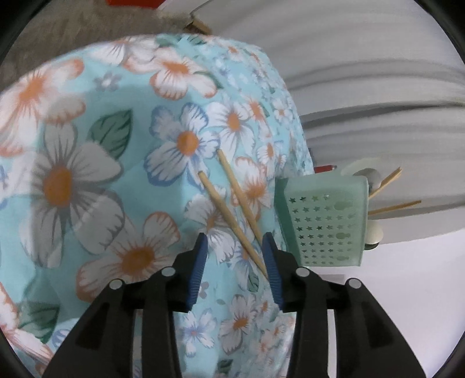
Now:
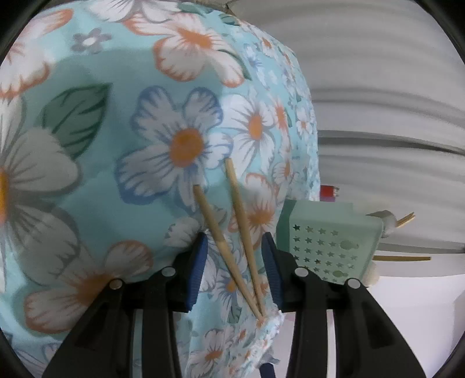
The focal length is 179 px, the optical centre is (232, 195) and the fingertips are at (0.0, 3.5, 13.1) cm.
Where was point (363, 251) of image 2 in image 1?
[356, 208]
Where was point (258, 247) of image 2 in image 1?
[259, 219]
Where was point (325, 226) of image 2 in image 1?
[316, 193]
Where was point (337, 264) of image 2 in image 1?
[337, 226]
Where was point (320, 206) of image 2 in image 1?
[309, 177]
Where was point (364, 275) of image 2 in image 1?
[366, 231]
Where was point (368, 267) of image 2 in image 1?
[366, 223]
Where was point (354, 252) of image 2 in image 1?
[348, 211]
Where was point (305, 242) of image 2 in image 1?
[303, 212]
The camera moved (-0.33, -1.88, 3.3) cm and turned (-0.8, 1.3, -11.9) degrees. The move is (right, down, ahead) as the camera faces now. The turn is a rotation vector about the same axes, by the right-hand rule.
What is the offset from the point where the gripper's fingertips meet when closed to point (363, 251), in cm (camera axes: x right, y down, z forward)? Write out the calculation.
In image 1: (356, 208)
Lens distortion: too large to triangulate
Estimated depth ≈ 16.3 cm
Right of the camera ≈ 15.5 cm
Down from the camera ≈ 6.7 cm
From the fingertips = (right, down, depth) - fingertips = (15.5, 6.7, 16.3) - (0.0, 3.5, 13.1) = (15.5, 3.2, 3.2) cm
Would closing now pinch that exact spot? no
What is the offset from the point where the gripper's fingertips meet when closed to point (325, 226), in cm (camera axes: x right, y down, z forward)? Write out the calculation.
In image 1: (316, 193)
Lens distortion: too large to triangulate
Estimated depth ≈ 18.2 cm
Right of the camera ≈ 10.6 cm
Down from the camera ≈ 3.5 cm
From the fingertips = (right, down, depth) - fingertips = (10.6, 3.5, 18.2) - (0.0, 3.5, 13.1) = (10.6, 0.0, 5.1) cm
Would closing now pinch that exact spot? no
